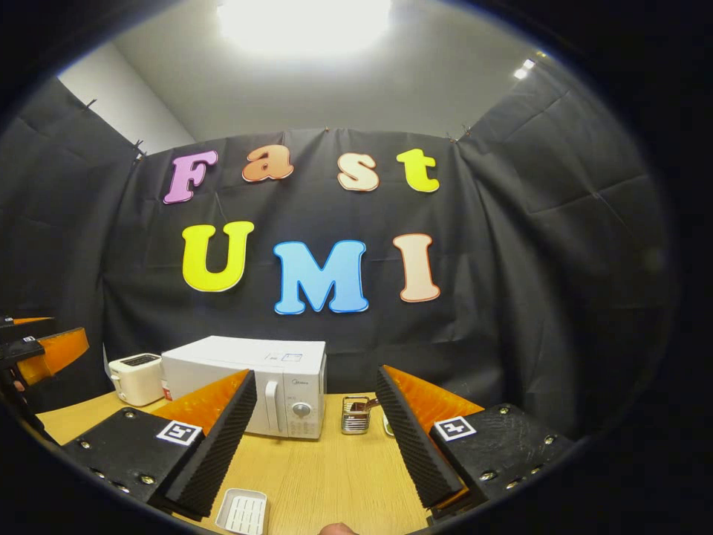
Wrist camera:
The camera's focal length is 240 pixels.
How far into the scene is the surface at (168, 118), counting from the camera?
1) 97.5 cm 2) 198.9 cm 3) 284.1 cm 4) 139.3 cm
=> 4
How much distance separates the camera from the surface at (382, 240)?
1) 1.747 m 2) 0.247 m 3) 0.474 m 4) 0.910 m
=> 4
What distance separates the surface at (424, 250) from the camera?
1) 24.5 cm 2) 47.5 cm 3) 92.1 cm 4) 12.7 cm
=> 3
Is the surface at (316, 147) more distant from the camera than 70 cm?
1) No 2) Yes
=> 2
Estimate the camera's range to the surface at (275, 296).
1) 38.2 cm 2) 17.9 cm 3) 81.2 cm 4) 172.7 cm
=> 3
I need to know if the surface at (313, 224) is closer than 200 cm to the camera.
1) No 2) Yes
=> 2
